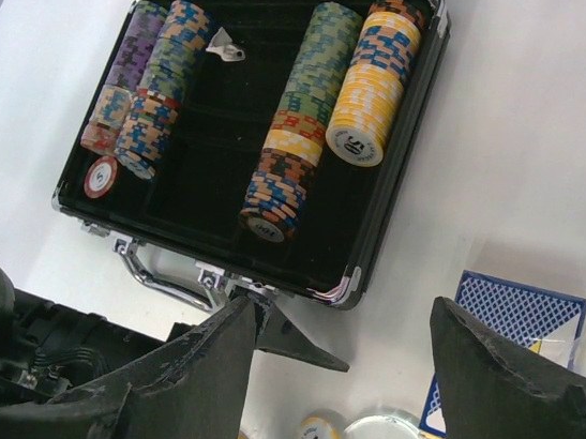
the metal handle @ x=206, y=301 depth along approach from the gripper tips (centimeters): 10.5
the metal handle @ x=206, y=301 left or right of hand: left
